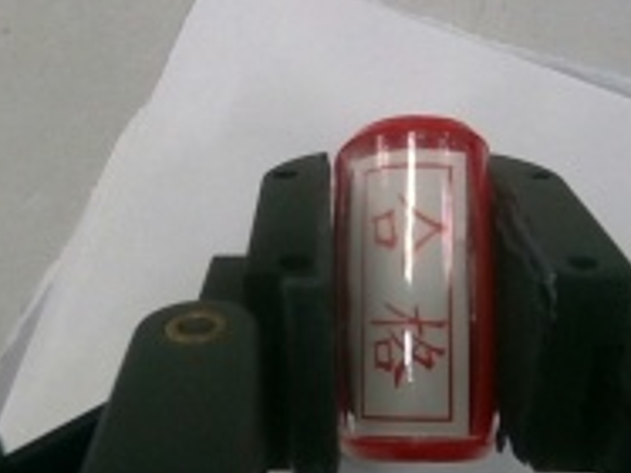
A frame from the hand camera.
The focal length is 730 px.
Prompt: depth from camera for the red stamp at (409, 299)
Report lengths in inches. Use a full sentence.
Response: The red stamp at (409, 299) has a depth from the camera of 4 inches.

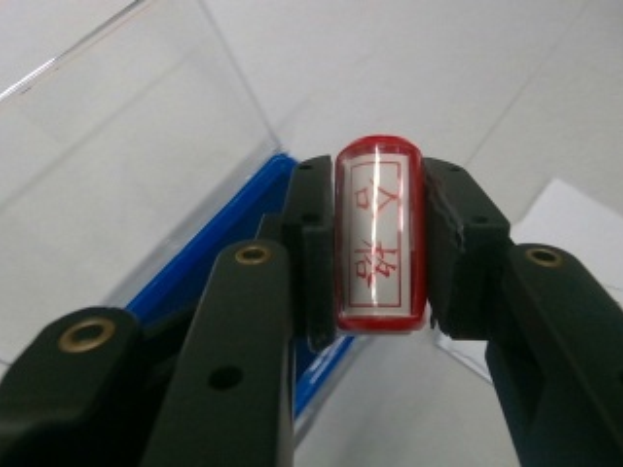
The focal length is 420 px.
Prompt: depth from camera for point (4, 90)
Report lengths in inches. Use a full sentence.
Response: Point (4, 90) has a depth from the camera of 10 inches.

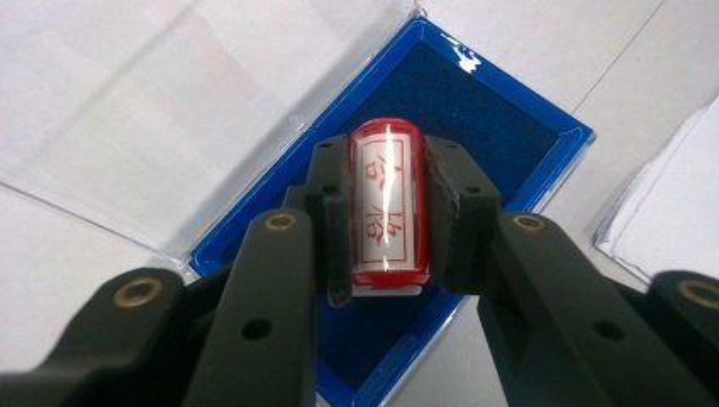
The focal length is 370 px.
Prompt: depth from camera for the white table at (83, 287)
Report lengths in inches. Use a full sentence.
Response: The white table at (83, 287) has a depth from the camera of 6 inches.

